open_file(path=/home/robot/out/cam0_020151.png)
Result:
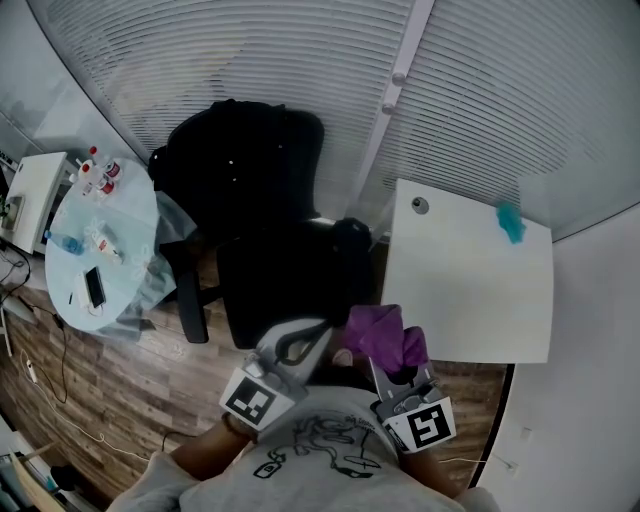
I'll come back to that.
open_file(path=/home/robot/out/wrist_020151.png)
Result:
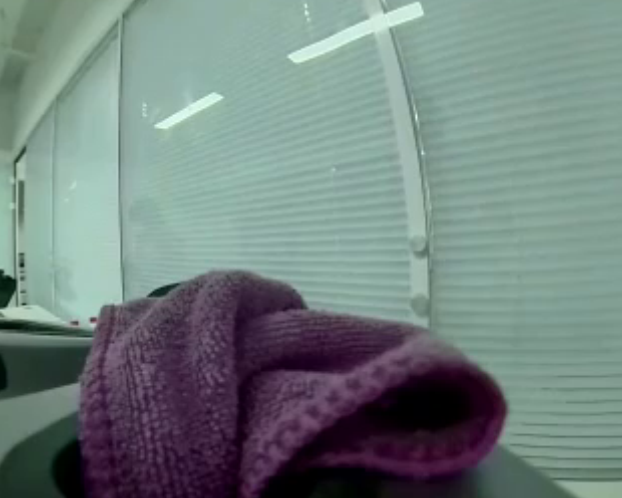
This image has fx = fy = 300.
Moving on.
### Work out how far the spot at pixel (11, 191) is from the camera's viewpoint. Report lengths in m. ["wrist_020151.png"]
2.57 m.

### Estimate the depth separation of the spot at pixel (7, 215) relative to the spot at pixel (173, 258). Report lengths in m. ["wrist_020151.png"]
1.56 m.

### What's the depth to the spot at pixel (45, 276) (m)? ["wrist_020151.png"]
1.80 m.

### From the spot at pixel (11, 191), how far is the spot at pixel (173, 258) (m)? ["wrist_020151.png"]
3.74 m.

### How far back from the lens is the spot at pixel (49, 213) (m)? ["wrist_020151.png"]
1.71 m.

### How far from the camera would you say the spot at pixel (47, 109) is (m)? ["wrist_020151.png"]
1.72 m.

